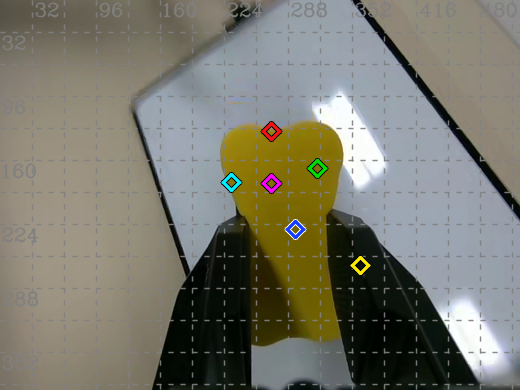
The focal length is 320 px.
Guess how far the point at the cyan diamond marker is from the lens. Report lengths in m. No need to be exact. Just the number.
0.10
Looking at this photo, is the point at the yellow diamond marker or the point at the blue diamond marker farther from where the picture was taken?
point at the blue diamond marker
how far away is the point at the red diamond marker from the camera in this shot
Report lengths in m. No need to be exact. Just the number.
0.10
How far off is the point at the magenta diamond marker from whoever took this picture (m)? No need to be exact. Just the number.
0.10
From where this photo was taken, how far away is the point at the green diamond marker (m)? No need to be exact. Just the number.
0.10
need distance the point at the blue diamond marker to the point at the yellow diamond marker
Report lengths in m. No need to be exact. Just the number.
0.03
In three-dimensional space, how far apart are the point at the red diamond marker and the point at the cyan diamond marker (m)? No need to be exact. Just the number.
0.02
